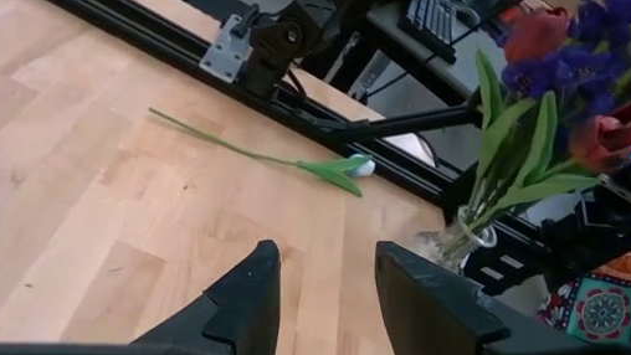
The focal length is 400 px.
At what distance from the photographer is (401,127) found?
58.5 cm

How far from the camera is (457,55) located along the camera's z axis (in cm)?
100.5

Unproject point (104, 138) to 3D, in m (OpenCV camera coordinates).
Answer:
(-0.223, -0.041, 0.413)

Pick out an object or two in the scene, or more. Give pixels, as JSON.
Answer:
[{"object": "clear vase", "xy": [463, 236]}]

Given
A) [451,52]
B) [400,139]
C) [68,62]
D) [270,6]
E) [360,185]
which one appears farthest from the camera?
[270,6]

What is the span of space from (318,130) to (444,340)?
1.769 feet

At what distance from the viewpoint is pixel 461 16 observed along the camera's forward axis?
129.6 cm

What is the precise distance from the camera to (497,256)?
2.367 ft

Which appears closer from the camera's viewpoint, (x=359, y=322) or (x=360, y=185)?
(x=359, y=322)

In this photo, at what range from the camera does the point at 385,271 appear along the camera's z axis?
9.8 centimetres

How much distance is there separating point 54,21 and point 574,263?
87.6 cm

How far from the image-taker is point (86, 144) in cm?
39.6

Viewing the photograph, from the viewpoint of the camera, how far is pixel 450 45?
955 mm

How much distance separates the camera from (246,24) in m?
0.664

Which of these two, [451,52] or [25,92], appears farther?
[451,52]

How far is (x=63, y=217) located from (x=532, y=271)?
737 mm

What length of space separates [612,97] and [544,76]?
0.144 feet

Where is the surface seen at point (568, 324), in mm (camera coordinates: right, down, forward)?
(1240, 726, 2010)
